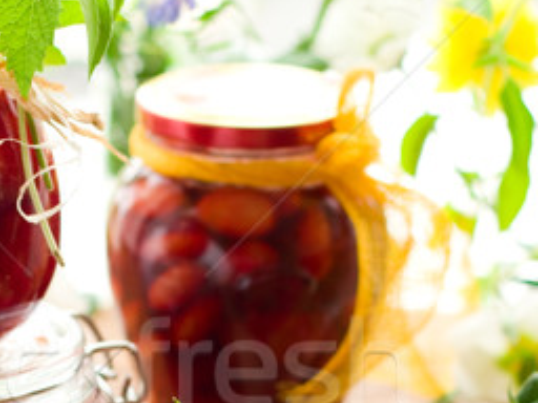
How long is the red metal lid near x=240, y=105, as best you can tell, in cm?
I'd say 7 centimeters.

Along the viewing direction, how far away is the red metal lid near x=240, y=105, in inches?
The depth is 32 inches.

